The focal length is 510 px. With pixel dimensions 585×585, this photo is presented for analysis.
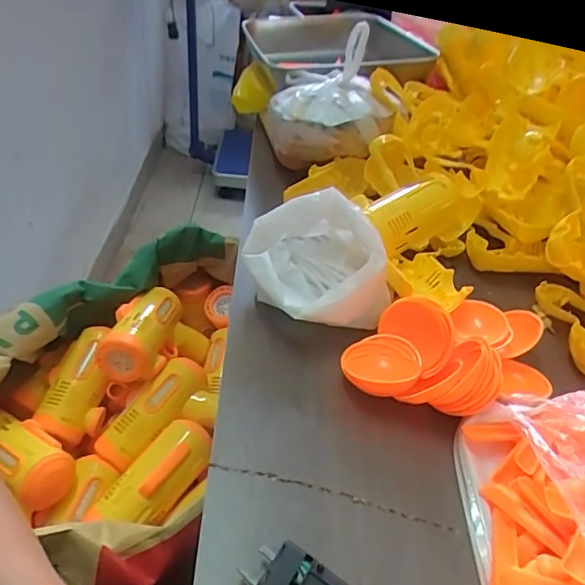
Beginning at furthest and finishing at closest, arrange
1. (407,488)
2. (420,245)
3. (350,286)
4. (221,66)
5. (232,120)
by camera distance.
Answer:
(232,120), (221,66), (420,245), (350,286), (407,488)

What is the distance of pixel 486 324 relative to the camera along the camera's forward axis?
0.42 meters

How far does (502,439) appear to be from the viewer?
0.35 meters

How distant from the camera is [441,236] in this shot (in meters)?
0.52

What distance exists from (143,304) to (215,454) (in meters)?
0.33

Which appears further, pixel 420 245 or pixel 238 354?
pixel 420 245

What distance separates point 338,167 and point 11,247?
757 mm

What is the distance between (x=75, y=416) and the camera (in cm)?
56.9

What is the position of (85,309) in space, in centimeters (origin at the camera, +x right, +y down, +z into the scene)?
(-25.1, 2.1, 61.6)

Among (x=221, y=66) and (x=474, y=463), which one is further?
(x=221, y=66)

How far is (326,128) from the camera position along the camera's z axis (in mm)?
568

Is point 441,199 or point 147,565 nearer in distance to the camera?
point 147,565

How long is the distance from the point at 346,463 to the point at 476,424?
99 mm

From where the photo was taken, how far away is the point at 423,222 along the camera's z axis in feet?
1.63

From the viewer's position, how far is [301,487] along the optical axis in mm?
321

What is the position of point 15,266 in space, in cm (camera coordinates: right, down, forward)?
(-59.6, -5.5, 109.5)

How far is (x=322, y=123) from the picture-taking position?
568 millimetres

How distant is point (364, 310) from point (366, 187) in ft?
0.71

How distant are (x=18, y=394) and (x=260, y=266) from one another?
0.38 m

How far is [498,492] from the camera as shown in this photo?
31.7cm

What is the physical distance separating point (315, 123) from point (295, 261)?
203 millimetres

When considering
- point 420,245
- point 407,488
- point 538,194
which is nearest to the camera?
point 407,488

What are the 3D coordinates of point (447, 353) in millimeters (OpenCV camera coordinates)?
(114, 45, 376)
